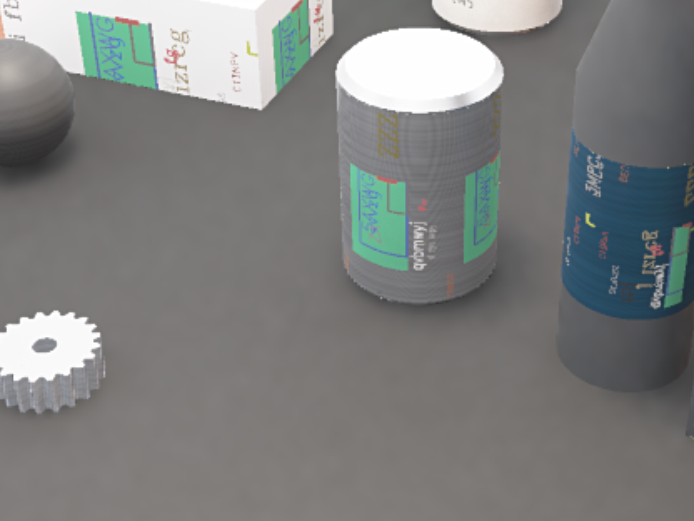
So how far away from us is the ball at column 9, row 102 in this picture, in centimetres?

71.6 centimetres

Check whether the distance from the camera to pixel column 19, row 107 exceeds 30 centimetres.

yes

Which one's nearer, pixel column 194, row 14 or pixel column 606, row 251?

pixel column 606, row 251

